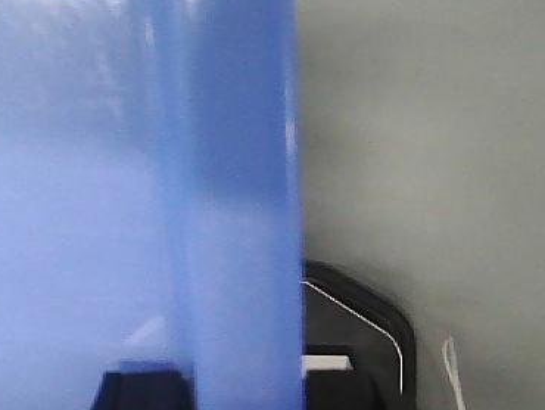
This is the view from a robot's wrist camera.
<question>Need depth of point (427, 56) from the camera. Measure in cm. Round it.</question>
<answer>It's roughly 94 cm from the lens.</answer>
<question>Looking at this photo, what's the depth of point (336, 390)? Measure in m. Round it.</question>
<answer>The camera is 0.10 m from point (336, 390).</answer>
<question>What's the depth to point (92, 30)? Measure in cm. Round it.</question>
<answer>Somewhere near 12 cm.</answer>
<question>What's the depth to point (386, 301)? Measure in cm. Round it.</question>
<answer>Point (386, 301) sits about 126 cm away.</answer>
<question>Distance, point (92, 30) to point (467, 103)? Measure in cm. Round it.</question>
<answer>The distance is about 87 cm.</answer>
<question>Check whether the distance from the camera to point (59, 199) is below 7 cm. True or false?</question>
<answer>False</answer>
